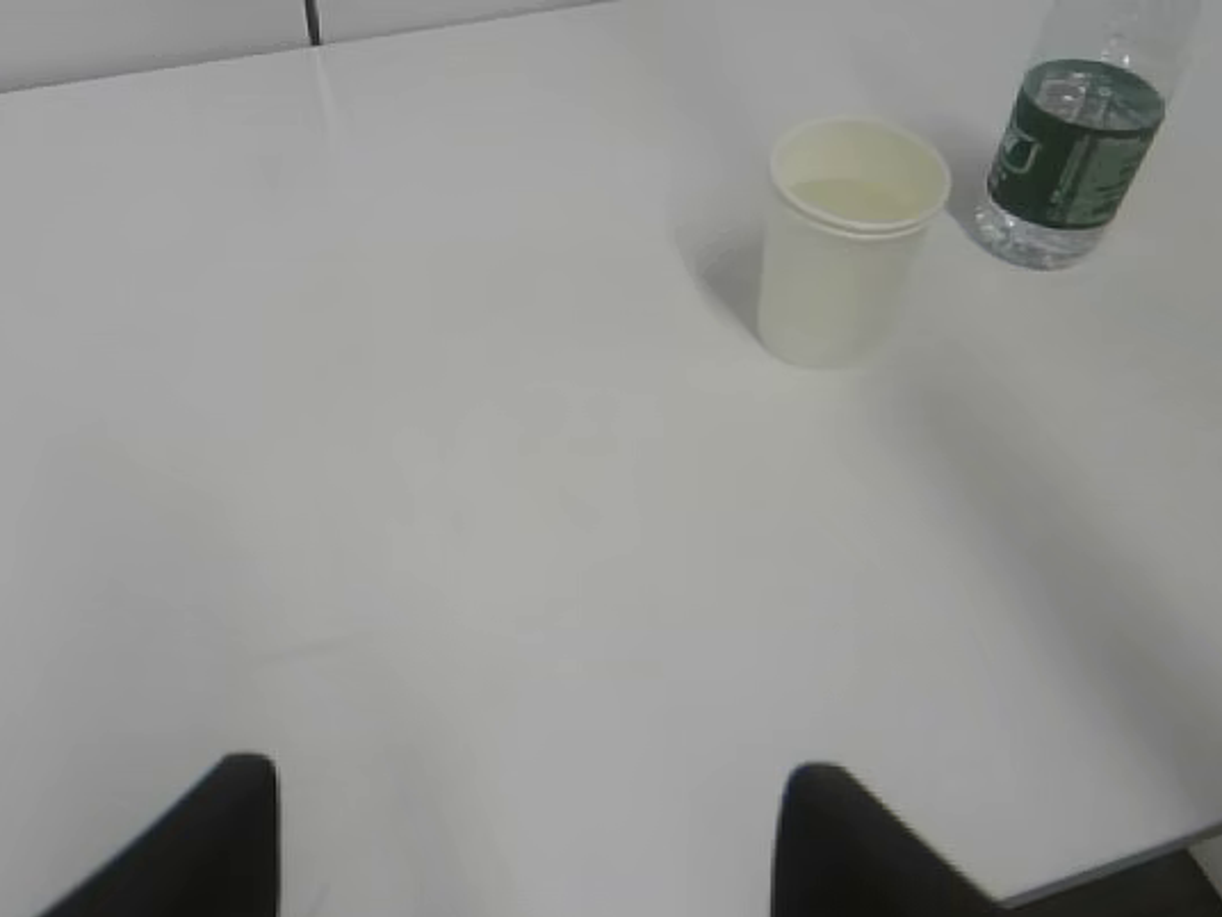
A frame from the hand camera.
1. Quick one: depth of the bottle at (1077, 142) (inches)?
19.1in
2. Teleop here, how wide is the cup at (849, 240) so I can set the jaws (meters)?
0.061m
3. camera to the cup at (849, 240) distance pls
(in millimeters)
433mm
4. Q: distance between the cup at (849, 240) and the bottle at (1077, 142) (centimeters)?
13.4cm
